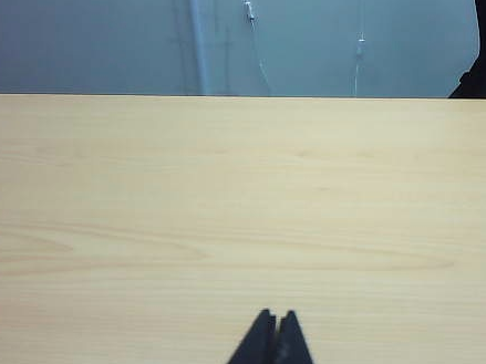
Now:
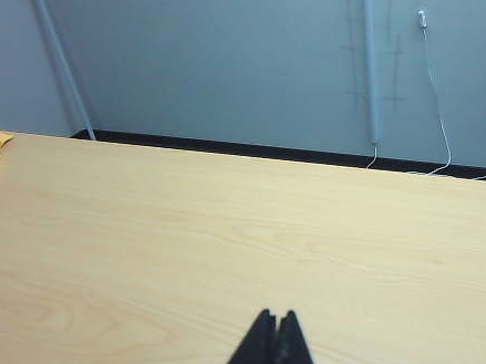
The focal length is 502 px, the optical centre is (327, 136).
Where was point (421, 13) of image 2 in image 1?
[247, 4]
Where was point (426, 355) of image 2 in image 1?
[199, 219]
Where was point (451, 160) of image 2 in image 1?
hidden
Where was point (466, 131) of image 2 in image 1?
hidden
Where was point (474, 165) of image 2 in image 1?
hidden
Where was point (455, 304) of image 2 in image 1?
[238, 181]
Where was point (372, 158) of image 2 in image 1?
hidden
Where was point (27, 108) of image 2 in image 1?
out of view
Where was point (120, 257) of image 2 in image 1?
out of view
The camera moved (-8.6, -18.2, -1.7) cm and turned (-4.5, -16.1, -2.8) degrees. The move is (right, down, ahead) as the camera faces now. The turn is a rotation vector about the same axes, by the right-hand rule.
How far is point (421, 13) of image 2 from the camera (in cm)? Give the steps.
In image 1: (247, 4)
Lens distortion: small
With the camera's turn undone = (247, 4) rotated by (4.5, 16.1, 2.8) degrees = (397, -39)
Parallax in y = -39 - 13 = -52 px
Pixels from centre = -39 - 136 = -175 px
Depth = (focal length * move down - pixels from centre * move ahead) / parallax = (502 * (-18.2) - (-175) * (-1.7)) / (-52) = (-9136.4 - 297.5) / (-52) = -9433.9 / (-52) = 181.4 cm
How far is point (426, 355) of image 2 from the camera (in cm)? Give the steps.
In image 1: (199, 219)
Lens distortion: small
With the camera's turn undone = (199, 219) rotated by (4.5, 16.1, 2.8) degrees = (340, 174)
Parallax in y = 174 - 355 = -181 px
Pixels from centre = 174 - 136 = 38 px
Depth = (focal length * move down - pixels from centre * move ahead) / parallax = (502 * (-18.2) - 38 * (-1.7)) / (-181) = (-9136.4 - (-64.6)) / (-181) = -9071.8 / (-181) = 50.1 cm
